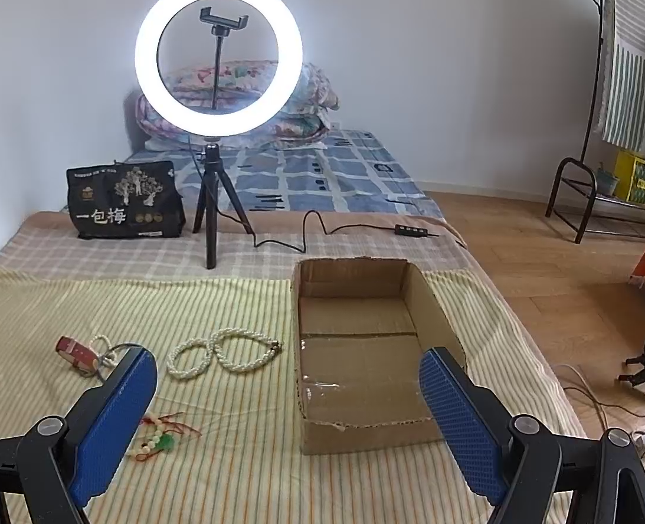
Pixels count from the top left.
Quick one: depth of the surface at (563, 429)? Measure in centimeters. 33.4 centimeters.
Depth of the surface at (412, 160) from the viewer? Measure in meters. 1.861 meters.
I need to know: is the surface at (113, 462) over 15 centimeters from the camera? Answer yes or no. No.
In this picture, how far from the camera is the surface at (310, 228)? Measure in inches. 28.4 inches.
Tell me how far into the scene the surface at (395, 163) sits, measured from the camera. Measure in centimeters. 127.3 centimeters.
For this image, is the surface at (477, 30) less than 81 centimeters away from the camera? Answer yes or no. No.
